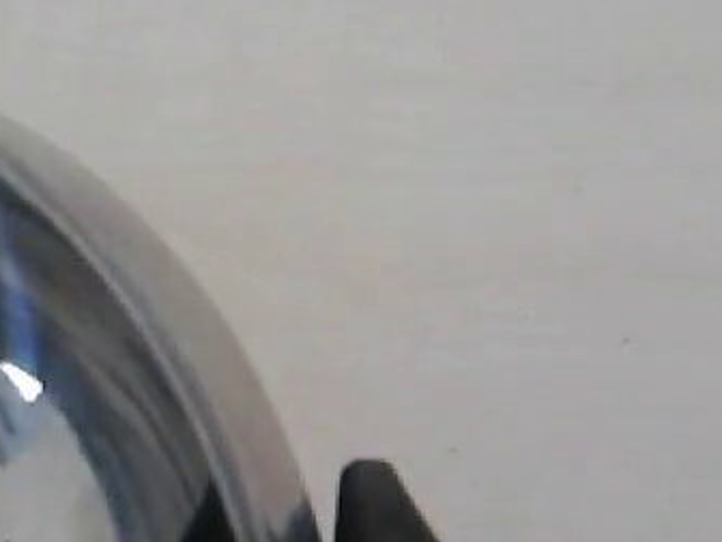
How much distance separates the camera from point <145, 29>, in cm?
About 17.4 cm
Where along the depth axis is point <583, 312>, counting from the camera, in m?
About 0.161 m
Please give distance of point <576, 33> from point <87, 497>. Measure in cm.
About 9.9 cm
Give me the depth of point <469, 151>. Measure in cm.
About 16.5 cm
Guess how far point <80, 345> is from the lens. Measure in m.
About 0.146 m
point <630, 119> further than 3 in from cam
Yes
